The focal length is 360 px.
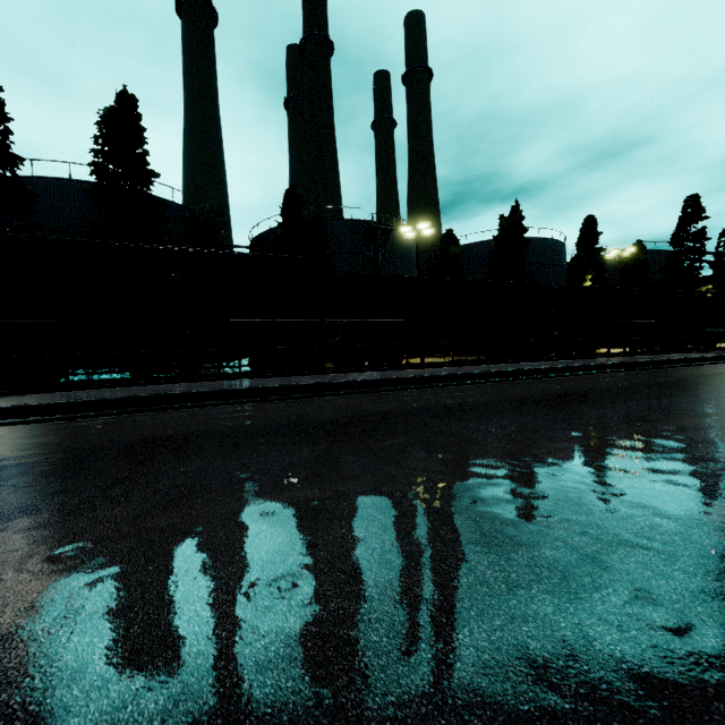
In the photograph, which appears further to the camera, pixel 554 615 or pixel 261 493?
pixel 261 493

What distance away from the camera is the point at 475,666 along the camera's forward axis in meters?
0.86

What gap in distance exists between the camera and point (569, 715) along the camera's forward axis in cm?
74

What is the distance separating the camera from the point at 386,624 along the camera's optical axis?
101 centimetres

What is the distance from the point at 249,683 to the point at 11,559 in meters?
1.33

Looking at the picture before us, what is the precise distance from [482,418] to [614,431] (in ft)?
4.25

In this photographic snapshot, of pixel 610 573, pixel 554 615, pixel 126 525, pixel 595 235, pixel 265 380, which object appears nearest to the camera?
pixel 554 615

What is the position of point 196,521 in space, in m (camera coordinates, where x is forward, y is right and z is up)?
(1.75, -0.80, -0.77)

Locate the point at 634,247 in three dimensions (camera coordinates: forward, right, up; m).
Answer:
(33.53, 25.20, 10.64)

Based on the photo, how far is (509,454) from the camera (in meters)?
2.66

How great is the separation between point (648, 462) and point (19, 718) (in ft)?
9.87

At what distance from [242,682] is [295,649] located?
0.46ft

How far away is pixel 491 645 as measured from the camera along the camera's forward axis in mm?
926

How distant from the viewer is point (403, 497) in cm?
193

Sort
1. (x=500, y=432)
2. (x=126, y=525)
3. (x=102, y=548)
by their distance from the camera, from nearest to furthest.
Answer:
(x=102, y=548) → (x=126, y=525) → (x=500, y=432)

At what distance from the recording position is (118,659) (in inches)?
36.7

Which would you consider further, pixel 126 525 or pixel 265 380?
pixel 265 380

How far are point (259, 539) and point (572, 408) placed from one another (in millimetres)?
4432

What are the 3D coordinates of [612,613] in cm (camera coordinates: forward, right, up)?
(102, 70, -70)

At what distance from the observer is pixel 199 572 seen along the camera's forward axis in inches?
51.7

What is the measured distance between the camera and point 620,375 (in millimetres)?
9969

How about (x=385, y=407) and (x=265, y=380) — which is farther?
(x=265, y=380)

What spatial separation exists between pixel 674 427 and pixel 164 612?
4.09m
